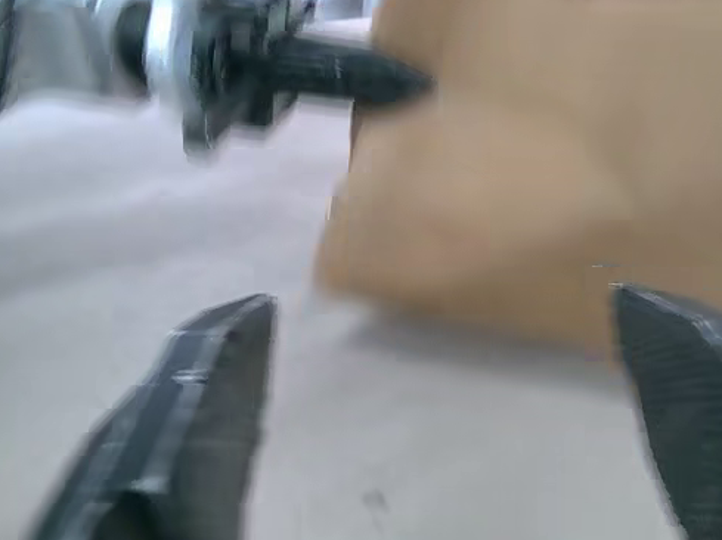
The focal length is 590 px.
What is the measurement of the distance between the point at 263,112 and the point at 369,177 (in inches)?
2.42

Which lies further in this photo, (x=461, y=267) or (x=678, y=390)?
(x=461, y=267)

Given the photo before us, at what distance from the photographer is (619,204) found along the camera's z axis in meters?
0.218

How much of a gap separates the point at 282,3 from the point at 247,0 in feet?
0.052

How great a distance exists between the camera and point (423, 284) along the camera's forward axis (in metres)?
0.245

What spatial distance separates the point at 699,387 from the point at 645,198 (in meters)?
0.163

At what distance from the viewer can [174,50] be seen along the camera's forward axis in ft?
0.763

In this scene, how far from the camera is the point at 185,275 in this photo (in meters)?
0.306

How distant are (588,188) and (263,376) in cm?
17.0

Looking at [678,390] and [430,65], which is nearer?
[678,390]

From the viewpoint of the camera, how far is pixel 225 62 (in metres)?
0.241

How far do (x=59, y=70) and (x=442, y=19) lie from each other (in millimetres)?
181

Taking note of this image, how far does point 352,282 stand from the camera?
0.252 metres

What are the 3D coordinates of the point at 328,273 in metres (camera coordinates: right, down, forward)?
(-0.014, 0.001, 0.254)

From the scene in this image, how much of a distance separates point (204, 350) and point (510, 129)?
18.6 centimetres

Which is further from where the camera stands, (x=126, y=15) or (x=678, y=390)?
(x=126, y=15)

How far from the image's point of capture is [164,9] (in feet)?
0.771

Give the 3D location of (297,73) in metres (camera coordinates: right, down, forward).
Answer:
(-0.026, -0.083, 0.242)

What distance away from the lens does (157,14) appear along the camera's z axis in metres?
0.238

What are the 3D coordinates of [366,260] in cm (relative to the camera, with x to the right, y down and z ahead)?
(0.3, -0.4, 24.9)

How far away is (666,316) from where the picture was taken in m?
0.081
